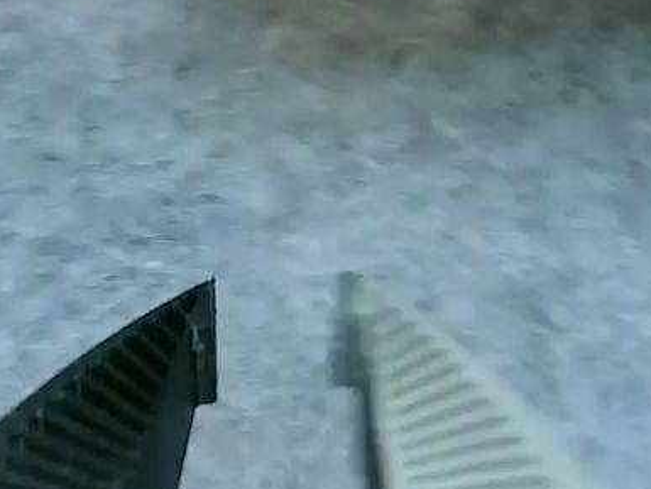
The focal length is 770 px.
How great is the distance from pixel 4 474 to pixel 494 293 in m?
0.09

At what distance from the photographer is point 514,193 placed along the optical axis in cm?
14.2

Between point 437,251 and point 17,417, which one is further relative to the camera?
point 437,251

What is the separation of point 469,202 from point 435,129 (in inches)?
0.58

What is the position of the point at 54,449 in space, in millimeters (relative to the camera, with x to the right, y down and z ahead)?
(-31, 24, 89)

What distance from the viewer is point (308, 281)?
14.3cm

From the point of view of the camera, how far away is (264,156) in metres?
0.14

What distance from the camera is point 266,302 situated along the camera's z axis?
0.14m

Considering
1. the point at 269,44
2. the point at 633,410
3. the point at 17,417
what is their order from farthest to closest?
the point at 633,410 > the point at 269,44 > the point at 17,417

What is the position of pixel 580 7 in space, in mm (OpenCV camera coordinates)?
(44, -41, 135)

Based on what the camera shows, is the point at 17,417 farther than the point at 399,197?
No

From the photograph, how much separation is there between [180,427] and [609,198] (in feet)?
0.28

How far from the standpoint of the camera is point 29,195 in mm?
136

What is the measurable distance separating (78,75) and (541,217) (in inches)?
3.42

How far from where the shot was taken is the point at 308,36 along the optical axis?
0.13m

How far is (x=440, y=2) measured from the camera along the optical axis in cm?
13.3

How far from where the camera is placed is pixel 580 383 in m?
0.15

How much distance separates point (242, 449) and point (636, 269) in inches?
3.14

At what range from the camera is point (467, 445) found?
0.309 ft

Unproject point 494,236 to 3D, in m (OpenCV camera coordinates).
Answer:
(0.030, -0.002, 0.143)

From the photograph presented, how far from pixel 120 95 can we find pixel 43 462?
69 mm

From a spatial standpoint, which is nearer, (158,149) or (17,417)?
(17,417)

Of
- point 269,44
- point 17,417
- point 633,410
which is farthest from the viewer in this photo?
point 633,410
